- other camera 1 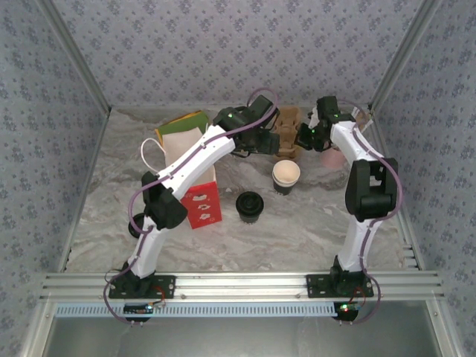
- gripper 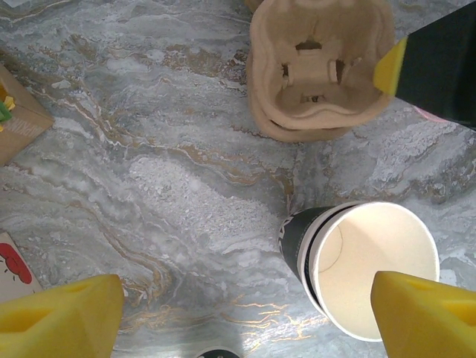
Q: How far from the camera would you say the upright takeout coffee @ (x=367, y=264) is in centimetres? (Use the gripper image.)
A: 25.0 cm
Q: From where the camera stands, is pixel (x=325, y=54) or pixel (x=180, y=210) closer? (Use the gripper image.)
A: Pixel (x=325, y=54)
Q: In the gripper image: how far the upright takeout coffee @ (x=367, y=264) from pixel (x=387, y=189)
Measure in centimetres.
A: 11.3 cm
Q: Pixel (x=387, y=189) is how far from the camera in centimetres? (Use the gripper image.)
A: 32.7 cm
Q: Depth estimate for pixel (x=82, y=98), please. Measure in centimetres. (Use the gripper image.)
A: 28.0 cm
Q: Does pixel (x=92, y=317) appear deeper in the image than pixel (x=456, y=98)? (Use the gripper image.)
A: No
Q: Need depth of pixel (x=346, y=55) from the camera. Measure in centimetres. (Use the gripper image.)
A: 23.5 cm
